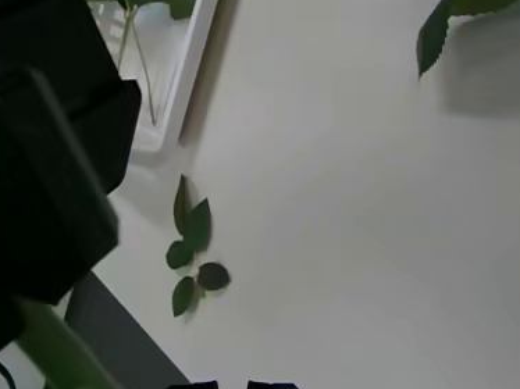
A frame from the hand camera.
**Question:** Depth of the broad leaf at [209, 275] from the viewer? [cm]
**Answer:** 55.0

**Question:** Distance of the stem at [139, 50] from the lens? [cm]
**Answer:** 80.6

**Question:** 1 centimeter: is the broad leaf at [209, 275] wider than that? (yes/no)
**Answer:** Yes.

